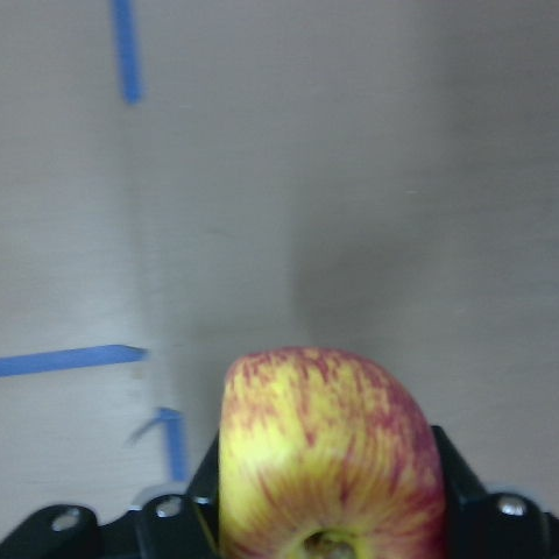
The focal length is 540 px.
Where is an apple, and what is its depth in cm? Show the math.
Position in the image: (331, 462)
Opposite edges: (219, 453), (437, 453)
Size in the image = 437 - 219 = 218 px
True size: about 5.0 cm
Depth = focal length * true size / size in the image = 540 * 5.0 / 218 = 12.4 cm
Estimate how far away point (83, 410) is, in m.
0.266
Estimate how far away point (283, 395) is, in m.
0.124
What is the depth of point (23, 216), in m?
0.255
